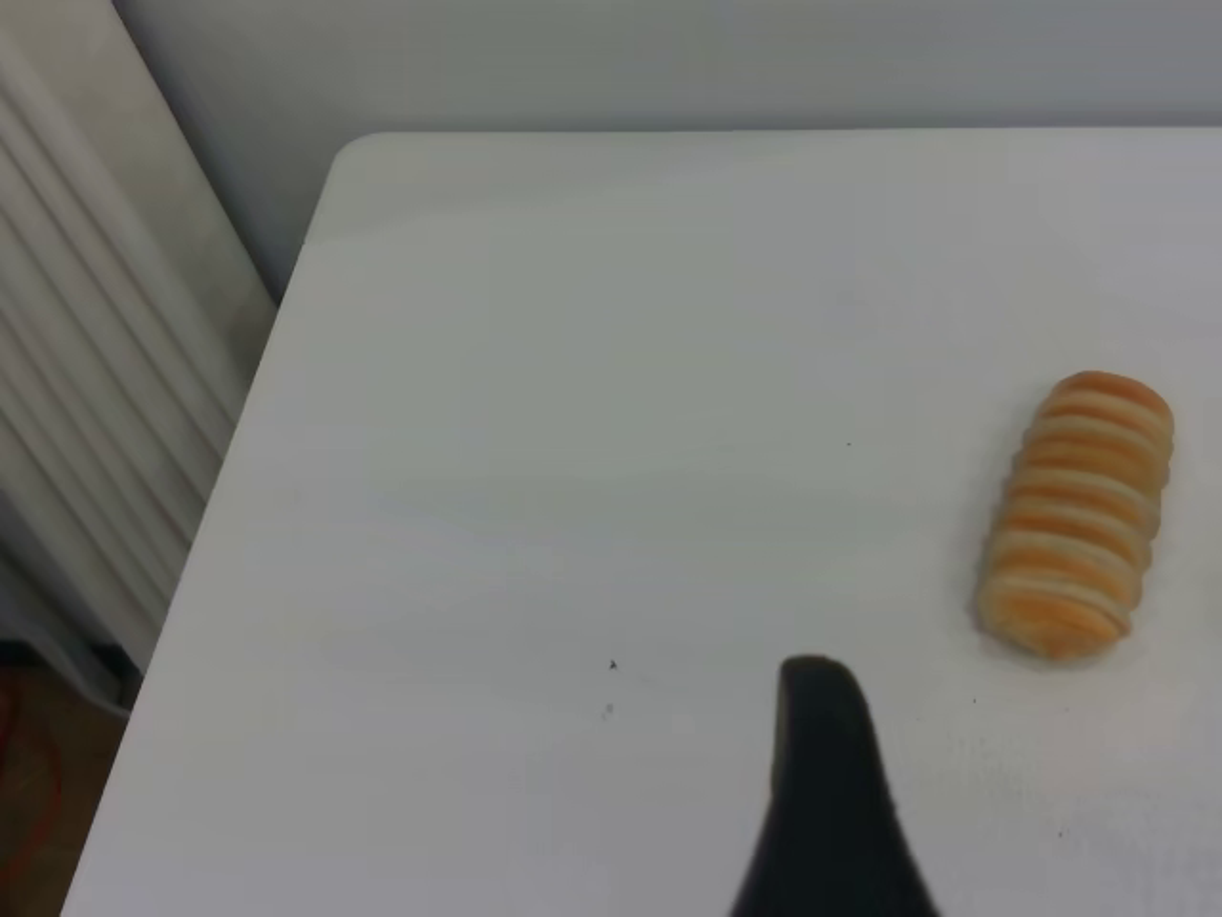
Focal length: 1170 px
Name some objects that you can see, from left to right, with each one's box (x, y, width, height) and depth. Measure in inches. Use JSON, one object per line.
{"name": "white curtain", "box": [0, 0, 273, 669], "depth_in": 29.7}
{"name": "brown bread roll", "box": [978, 371, 196, 288], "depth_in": 19.5}

